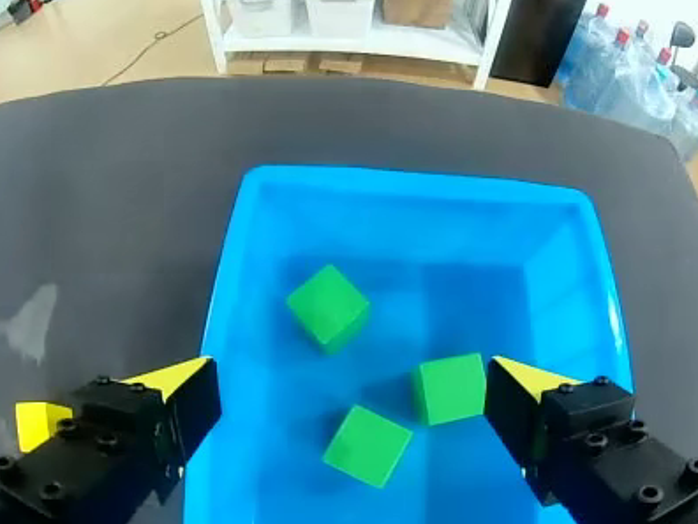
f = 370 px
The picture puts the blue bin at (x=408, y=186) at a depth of one hundred fifty-nine millimetres.
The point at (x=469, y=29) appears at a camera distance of one thousand two hundred seventy-eight millimetres.
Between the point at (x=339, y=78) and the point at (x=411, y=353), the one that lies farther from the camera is the point at (x=339, y=78).
